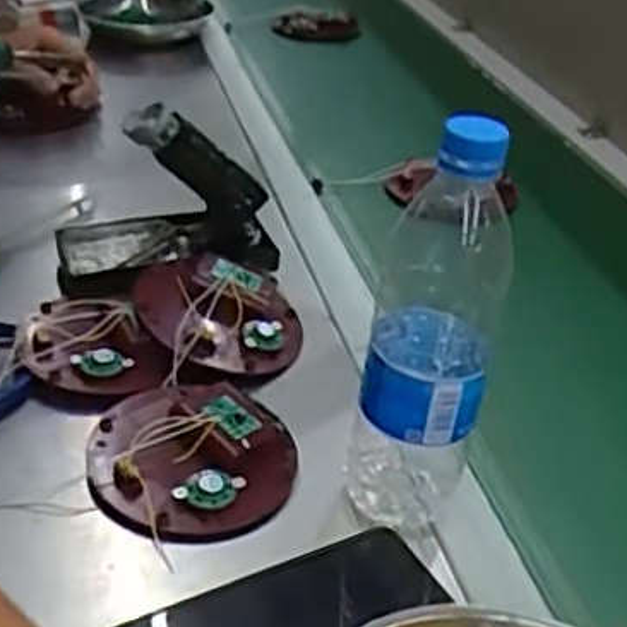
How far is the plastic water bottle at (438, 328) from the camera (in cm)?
49.4
